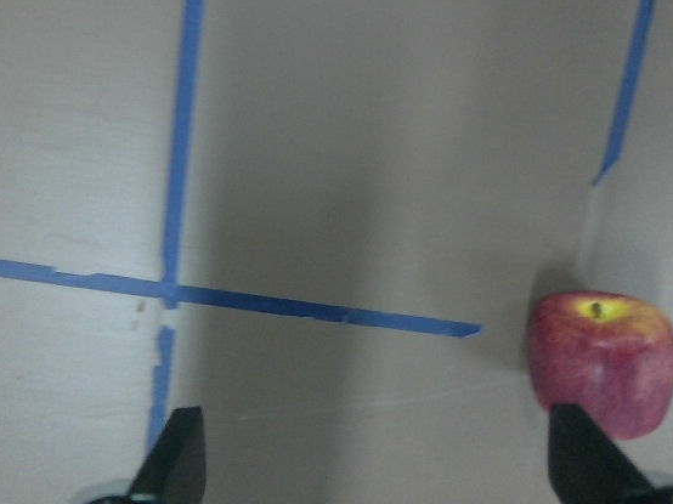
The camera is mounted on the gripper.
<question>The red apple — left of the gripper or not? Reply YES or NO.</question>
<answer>NO</answer>
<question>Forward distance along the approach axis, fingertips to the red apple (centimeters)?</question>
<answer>roughly 11.7 centimetres</answer>
